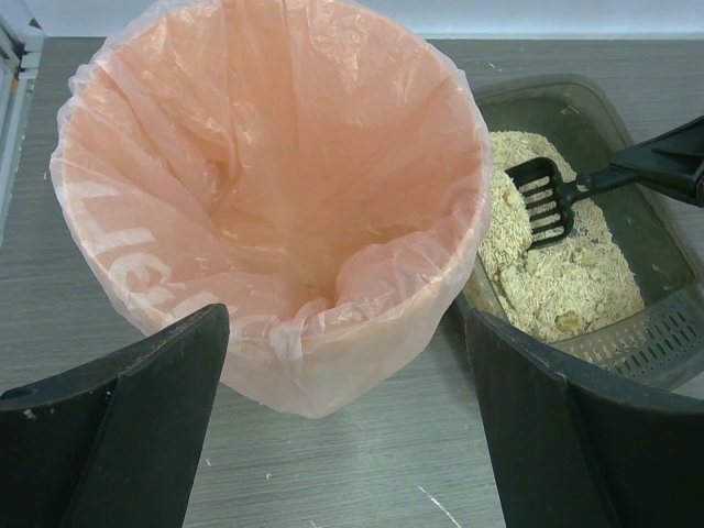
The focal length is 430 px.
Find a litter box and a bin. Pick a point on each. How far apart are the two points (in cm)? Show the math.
Litter box: pixel (660, 330), depth ≈ 40.3 cm
Bin: pixel (276, 199), depth ≈ 40.5 cm
Difference across the image ≈ 38.4 cm
Depth difference = 40.5 − 40.3 = 0.2 cm
Total distance = √(difference across the image² + depth difference²) = √(38.4² + 0.2²) = 38.4 cm
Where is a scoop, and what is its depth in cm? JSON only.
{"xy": [545, 199], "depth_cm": 47.3}
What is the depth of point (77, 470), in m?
0.07
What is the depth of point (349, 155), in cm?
33.3
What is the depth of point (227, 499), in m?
0.38
